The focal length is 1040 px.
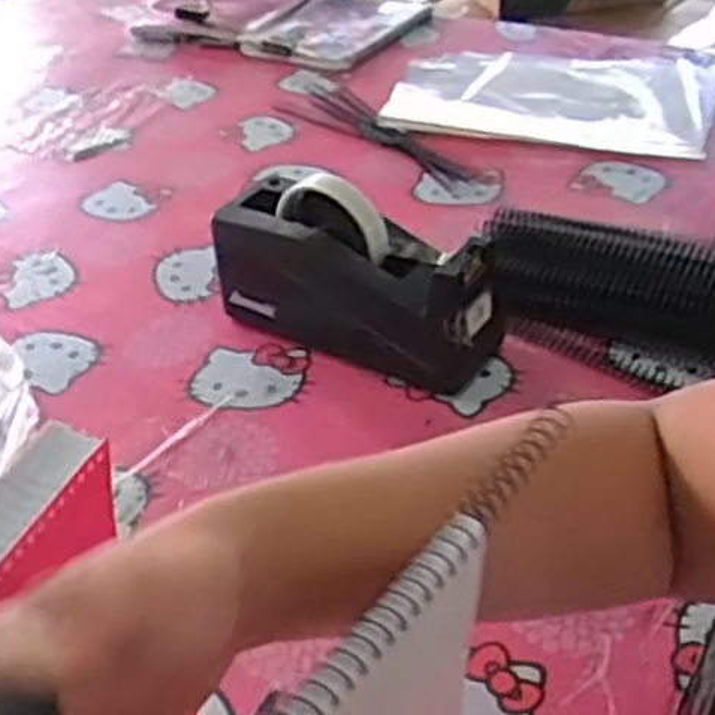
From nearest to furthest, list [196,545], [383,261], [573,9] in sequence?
[196,545] < [383,261] < [573,9]

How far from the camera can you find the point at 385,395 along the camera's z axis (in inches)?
28.02

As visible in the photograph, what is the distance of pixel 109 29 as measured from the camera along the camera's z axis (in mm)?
1378

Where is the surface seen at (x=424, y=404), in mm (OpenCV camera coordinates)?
(44, 32, 700)

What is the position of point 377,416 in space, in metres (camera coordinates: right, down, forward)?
(0.013, 0.039, 0.693)

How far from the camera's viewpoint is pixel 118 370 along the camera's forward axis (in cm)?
75.3

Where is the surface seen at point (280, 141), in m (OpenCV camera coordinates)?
(-0.079, -0.222, 1.063)

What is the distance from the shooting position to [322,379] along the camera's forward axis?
73.1cm

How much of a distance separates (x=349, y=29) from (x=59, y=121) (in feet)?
1.243

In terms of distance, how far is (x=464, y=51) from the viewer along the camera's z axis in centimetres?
124.2

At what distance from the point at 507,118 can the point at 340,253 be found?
1.327ft

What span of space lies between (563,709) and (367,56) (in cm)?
92.5

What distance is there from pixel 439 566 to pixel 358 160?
0.694m

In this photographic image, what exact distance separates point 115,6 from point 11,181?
53.0cm

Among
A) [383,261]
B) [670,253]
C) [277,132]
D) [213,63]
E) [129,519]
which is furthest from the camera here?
[213,63]

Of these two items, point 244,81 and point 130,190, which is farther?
point 244,81

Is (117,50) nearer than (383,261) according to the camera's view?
No

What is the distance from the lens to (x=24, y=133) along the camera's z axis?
1118mm

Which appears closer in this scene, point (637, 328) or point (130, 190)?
point (637, 328)

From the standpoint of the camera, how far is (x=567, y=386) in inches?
27.76

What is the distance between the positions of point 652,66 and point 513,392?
1.894 ft

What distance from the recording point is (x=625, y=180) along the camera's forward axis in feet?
3.077

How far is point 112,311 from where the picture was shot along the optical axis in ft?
2.654
